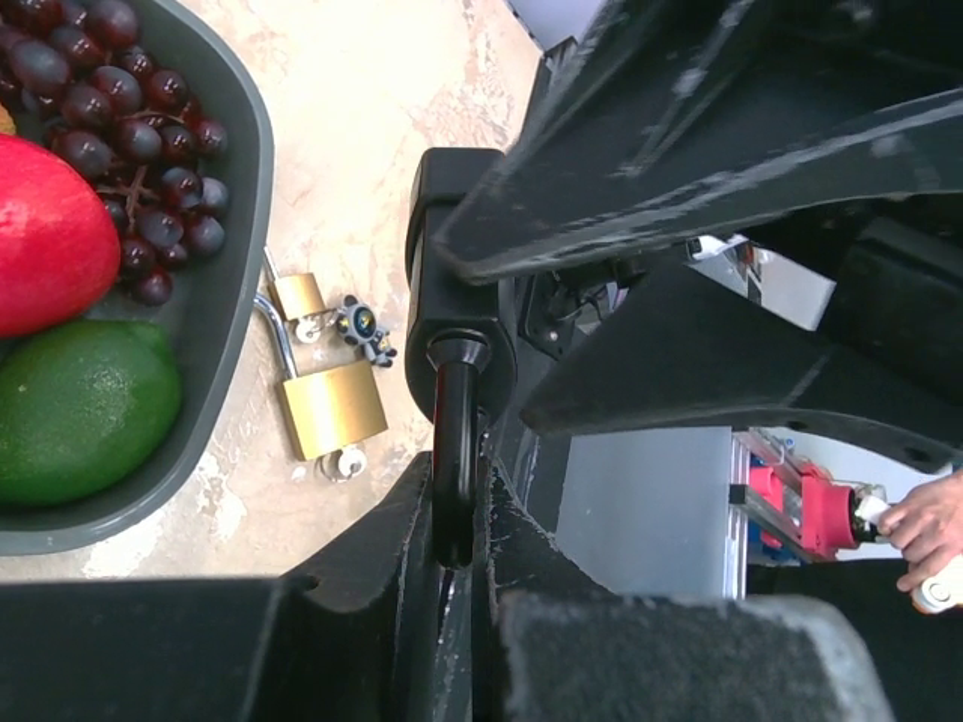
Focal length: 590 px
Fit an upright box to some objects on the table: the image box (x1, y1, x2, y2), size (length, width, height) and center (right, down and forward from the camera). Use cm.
1. small blue figurine: [336, 295, 397, 369], [5.5, 2.6, 2.2], [-7.9, -1.5, 40.0] cm

